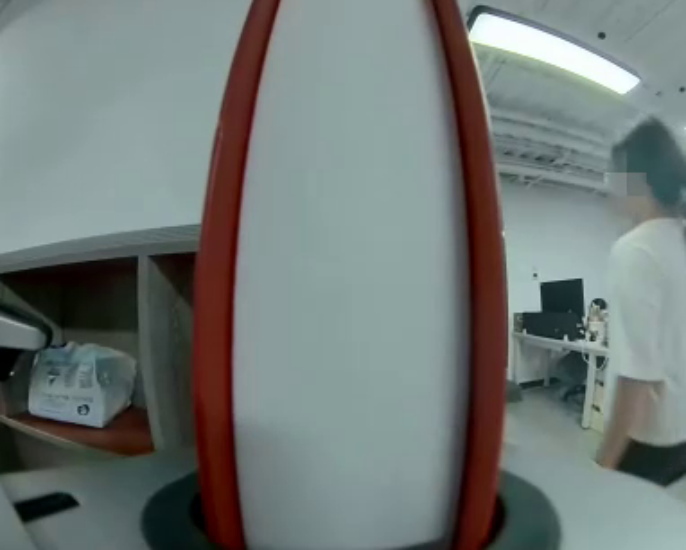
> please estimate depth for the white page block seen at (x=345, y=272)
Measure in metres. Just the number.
0.050
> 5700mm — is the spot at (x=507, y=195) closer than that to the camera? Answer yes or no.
yes
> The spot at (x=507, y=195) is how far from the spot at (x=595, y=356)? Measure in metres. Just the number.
2.238
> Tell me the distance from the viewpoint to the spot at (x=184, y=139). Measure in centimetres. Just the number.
37.1
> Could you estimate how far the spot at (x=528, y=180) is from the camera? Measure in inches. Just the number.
121.0
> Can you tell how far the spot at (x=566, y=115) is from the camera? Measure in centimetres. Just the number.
197.0
